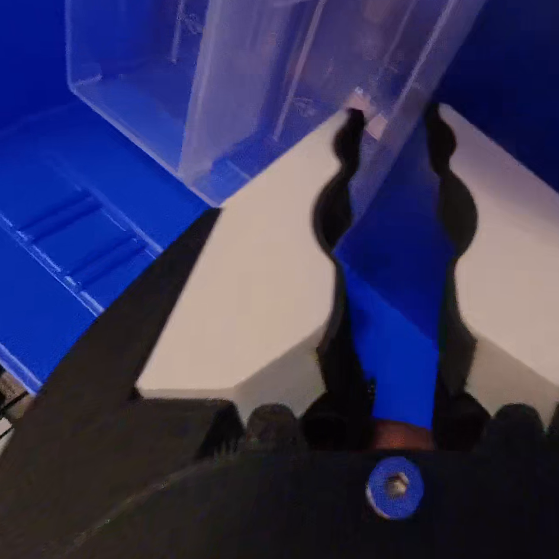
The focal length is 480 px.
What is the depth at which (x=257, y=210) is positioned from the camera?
0.322 ft

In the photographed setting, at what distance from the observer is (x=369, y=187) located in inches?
5.90

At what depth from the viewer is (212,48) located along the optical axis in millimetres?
128

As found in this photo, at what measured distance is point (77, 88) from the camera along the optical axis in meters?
0.182

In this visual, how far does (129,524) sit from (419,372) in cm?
15.7

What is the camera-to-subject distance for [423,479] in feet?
0.182

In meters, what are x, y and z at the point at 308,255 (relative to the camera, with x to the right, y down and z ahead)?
(0.006, -0.005, 0.087)

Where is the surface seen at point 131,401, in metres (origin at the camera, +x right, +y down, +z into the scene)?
(-0.018, 0.014, 0.074)

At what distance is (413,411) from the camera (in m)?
0.190

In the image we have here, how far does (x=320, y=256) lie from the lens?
0.281ft

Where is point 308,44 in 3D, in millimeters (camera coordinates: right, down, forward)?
(9, -77, 148)

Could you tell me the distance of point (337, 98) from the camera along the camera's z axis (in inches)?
6.13

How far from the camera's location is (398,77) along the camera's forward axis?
0.446ft
